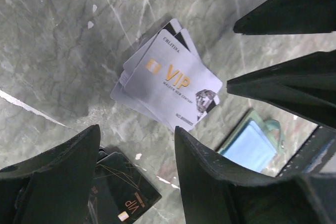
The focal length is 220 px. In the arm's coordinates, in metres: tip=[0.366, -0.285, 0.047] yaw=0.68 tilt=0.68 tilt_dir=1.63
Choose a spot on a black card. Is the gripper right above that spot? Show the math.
Black card: at (126, 201)
Going straight down, the gripper lands at: (121, 114)
Error right in the image ≈ 0.003 m
Error up in the image ≈ -0.092 m
Image right, in the arm's axes = (cos(yaw), sin(yaw)) = (cos(0.68), sin(0.68)) = (0.778, 0.629)
Image up, in the arm's axes = (-sin(yaw), cos(yaw)) = (-0.629, 0.778)
Move = error right * image right + error up * image up = 0.003 * (0.778, 0.629) + (-0.092) * (-0.629, 0.778) = (0.060, -0.070) m
New position = tip + move = (0.366, -0.285) + (0.060, -0.070) = (0.426, -0.355) m
Distance to move = sqrt(0.060^2 + (-0.070)^2) = 0.092 m
Lined up (within 0.02 m)? 0.092 >= 0.02, so no
